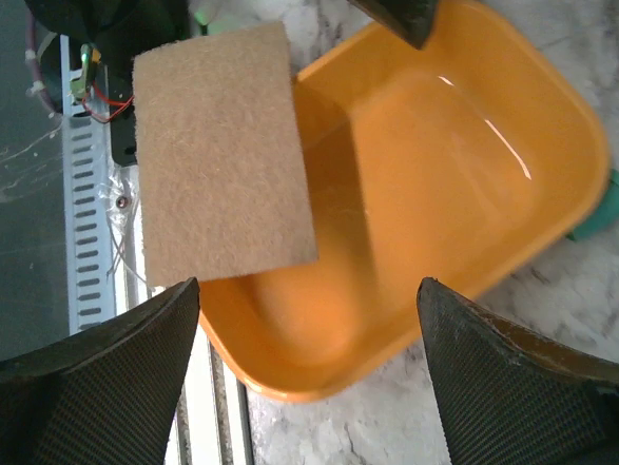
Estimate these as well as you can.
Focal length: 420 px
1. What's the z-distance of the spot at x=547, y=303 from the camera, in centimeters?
26.8 cm
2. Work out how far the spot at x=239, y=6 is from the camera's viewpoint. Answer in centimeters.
34.5 cm
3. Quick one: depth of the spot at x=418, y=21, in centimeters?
20.0 cm
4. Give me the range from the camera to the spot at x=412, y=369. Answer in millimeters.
273 mm
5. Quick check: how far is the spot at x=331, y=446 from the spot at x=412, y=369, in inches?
2.9 in
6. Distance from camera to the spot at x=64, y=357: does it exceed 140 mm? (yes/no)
No
